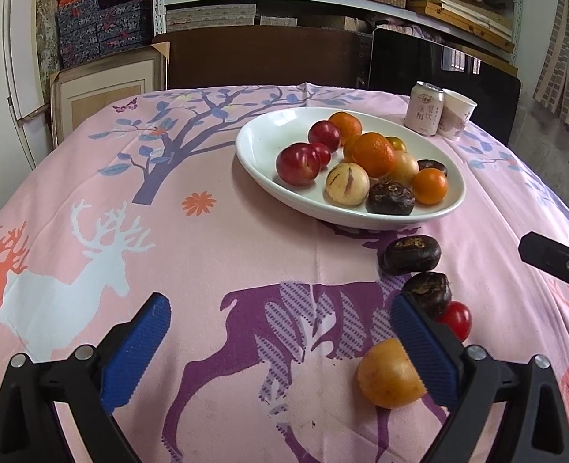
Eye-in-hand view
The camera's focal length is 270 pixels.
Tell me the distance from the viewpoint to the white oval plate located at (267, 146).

307mm.

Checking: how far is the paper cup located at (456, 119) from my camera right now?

392mm.

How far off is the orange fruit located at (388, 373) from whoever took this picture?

116mm.

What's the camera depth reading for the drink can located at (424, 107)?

391mm.

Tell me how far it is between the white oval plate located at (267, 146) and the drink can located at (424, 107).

300mm.

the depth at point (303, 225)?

229mm.

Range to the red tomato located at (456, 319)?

142mm.

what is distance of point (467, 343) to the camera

151mm.

